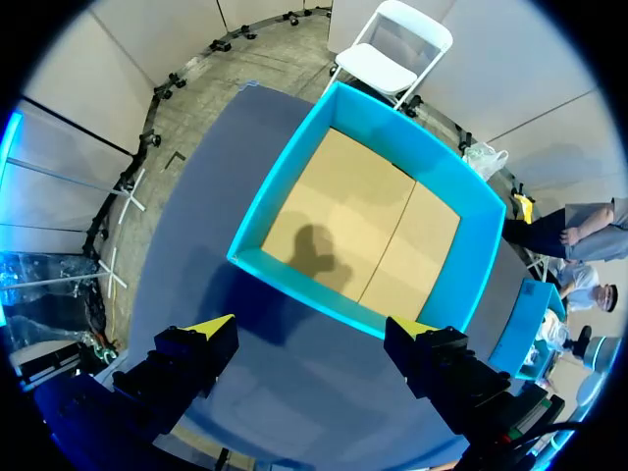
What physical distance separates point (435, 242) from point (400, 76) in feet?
3.18

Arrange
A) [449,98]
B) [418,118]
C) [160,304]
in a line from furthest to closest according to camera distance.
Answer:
[418,118]
[449,98]
[160,304]

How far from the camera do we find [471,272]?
0.29 metres

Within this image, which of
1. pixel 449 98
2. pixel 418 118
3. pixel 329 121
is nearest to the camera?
pixel 329 121

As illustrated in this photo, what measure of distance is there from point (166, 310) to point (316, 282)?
349 millimetres

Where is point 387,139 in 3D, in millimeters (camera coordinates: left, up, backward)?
(-132, 177, -320)

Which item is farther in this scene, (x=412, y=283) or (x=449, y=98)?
(x=449, y=98)

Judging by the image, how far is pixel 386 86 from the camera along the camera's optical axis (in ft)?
2.46

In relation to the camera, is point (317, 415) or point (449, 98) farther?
point (449, 98)

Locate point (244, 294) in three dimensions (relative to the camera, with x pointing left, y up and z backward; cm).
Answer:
(12.9, -10.5, -37.4)

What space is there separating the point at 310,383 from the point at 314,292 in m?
0.26

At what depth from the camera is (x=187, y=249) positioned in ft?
1.21

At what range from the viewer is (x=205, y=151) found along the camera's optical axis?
1.222ft

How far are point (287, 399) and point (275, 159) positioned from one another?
528mm

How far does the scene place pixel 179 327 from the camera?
36.6 cm

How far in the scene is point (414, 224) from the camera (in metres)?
0.39

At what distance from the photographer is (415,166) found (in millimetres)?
344

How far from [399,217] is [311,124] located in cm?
24.6

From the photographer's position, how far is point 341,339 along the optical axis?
38.1 cm

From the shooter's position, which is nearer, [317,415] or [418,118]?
[317,415]

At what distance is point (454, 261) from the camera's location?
35.3cm

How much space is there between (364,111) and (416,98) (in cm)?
134.0

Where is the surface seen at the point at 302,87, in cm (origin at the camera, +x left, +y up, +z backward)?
(6.7, 106.9, -117.2)
